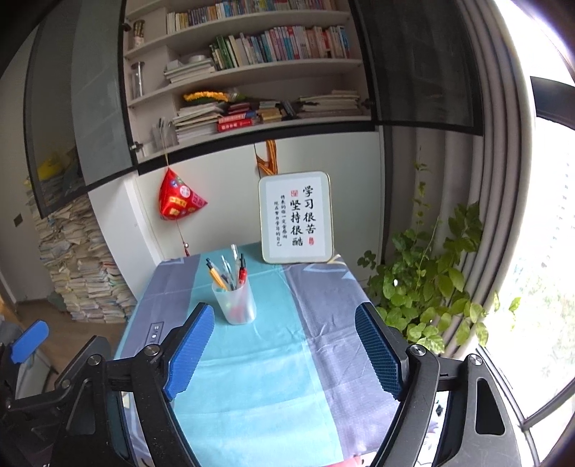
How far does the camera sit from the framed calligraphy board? About 576 millimetres from the camera.
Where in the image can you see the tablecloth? (266, 374)
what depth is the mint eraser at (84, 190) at This photo doesn't show any mint eraser.
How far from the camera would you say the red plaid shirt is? I don't see a red plaid shirt.
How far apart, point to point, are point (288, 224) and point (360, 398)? I get 443 millimetres.
